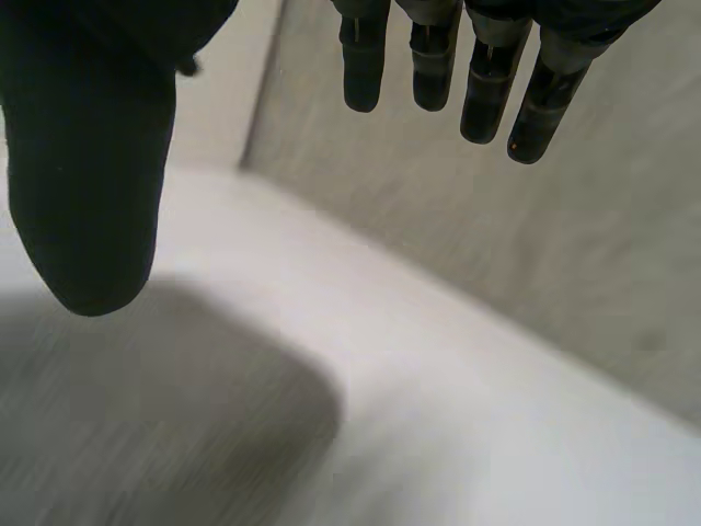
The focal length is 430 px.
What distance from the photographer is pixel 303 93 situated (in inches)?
32.05

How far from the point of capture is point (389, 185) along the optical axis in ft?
2.373

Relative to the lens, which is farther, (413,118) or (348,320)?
(413,118)

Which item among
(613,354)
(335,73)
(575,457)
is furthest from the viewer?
(335,73)

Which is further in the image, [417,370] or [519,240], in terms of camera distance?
[519,240]

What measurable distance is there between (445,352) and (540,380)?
121 mm

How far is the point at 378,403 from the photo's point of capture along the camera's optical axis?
0.362 m

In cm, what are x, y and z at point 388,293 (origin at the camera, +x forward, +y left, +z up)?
(57.4, -5.5, -4.5)

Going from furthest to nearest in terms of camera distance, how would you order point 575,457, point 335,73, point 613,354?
1. point 335,73
2. point 613,354
3. point 575,457

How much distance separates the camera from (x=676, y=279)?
0.504 metres

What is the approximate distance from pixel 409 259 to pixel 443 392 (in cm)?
33.2

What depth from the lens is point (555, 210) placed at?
574 mm

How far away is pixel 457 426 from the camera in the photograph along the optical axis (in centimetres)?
36.9

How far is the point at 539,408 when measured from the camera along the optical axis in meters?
0.442

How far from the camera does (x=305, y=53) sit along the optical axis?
80.3 cm

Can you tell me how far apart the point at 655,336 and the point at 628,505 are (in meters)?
0.235

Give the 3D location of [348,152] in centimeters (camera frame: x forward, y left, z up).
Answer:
(76.7, -0.4, 18.9)

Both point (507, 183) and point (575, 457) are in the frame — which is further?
point (507, 183)

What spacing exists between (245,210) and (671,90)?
575 mm

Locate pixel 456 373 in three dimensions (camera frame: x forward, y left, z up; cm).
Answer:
(44.6, -11.3, -11.8)

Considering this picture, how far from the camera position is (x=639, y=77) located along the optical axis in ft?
1.658

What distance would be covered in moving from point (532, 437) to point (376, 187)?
0.464 metres

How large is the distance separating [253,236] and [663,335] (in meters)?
0.533
